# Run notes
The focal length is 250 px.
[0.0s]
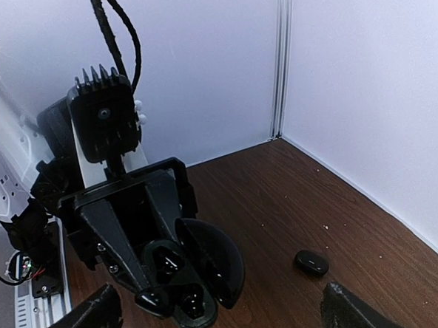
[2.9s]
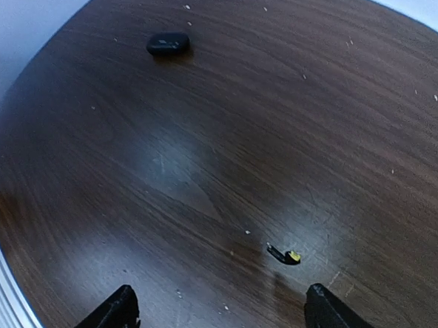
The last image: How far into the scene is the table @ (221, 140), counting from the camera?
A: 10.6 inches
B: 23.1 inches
A

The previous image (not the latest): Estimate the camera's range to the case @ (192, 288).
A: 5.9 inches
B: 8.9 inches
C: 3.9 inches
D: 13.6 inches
C

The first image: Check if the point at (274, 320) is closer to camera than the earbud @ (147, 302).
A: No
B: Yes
A

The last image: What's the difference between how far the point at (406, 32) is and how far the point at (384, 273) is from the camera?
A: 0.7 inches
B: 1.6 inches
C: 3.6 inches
C

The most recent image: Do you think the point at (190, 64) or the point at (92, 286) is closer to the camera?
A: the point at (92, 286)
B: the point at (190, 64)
A

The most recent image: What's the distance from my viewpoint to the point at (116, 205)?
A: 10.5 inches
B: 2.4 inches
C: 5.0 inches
A

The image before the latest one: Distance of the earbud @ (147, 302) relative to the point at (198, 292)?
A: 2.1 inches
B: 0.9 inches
B

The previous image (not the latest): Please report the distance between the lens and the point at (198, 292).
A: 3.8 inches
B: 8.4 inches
A

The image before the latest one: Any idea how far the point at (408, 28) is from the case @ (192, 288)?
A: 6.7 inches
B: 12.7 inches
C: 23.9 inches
C

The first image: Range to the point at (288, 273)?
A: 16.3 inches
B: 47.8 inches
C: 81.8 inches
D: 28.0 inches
A

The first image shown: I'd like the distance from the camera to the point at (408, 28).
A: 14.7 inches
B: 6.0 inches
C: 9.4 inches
A

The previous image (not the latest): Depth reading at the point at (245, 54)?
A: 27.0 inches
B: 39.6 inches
A

